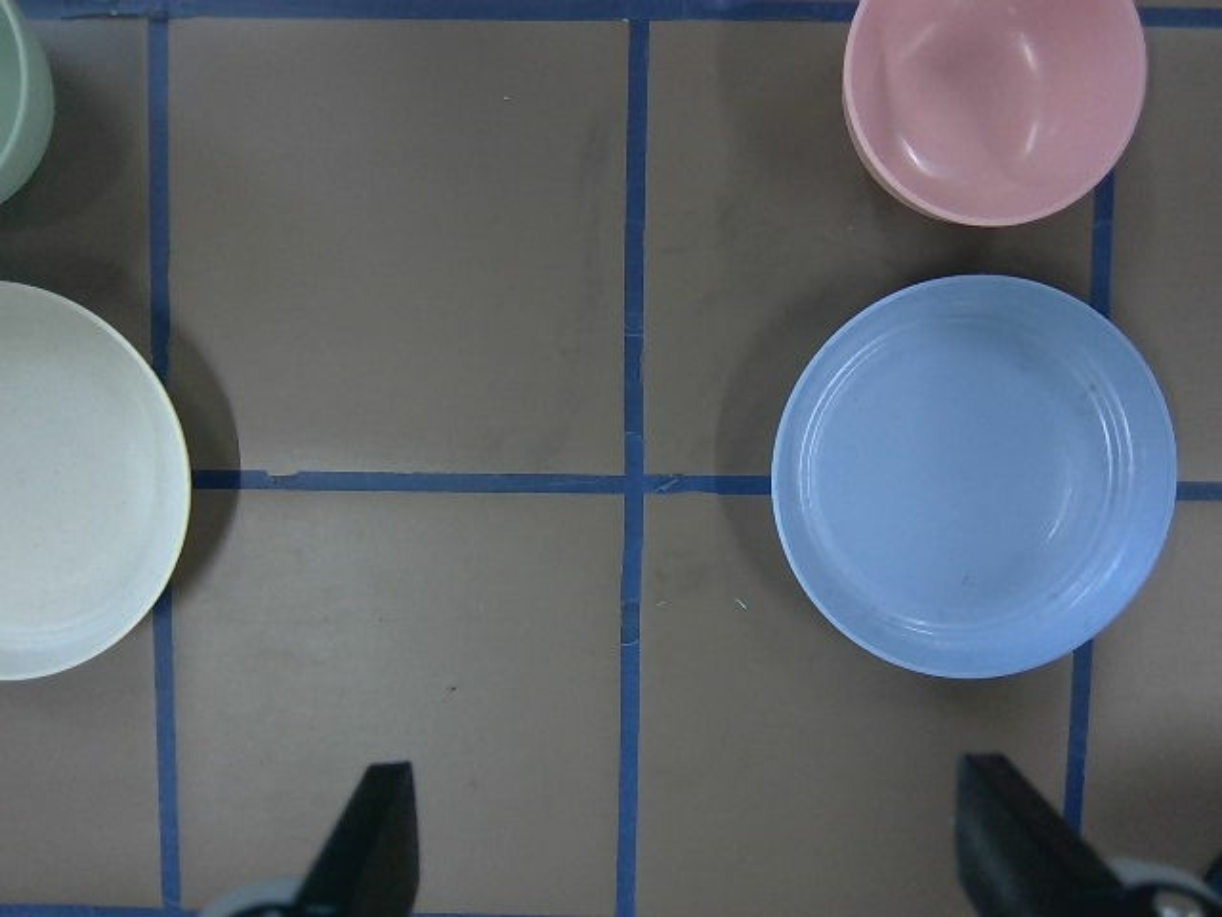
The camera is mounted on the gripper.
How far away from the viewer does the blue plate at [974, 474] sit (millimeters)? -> 461 mm
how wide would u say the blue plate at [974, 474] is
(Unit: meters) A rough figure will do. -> 0.20 m
